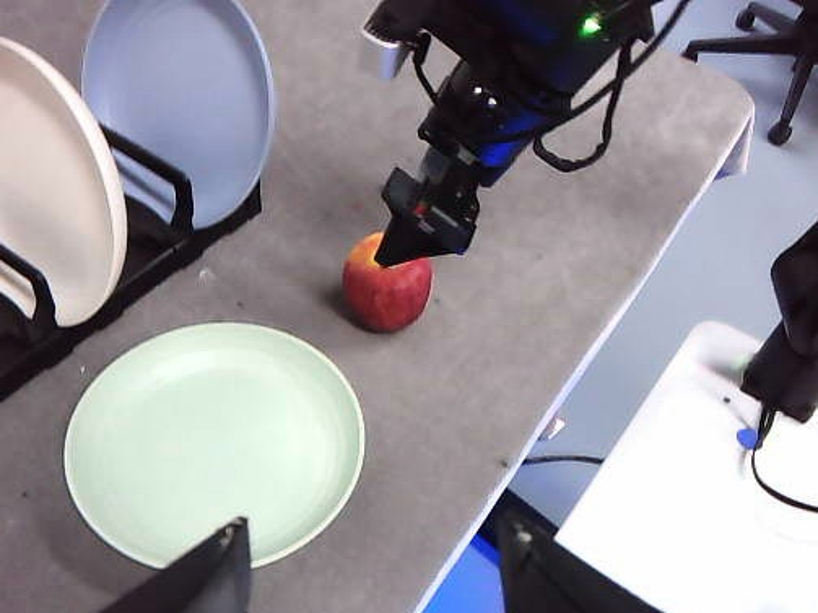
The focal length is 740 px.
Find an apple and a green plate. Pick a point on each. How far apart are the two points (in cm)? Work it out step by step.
Apple: at (387, 299), depth: about 56.2 cm
Green plate: at (221, 421), depth: about 53.1 cm
Gap across the image: about 15.1 cm
Depth gap = 56.2 - 53.1 = 3.1 cm
Straight-line distance = sqrt(gap across the image^2 + depth gap^2) = sqrt(15.1^2 + 3.1^2) = 15.4 cm
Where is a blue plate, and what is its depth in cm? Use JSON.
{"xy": [178, 77], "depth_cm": 60.2}
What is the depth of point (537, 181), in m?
0.706
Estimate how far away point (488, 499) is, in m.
0.520
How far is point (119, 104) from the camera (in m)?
0.616
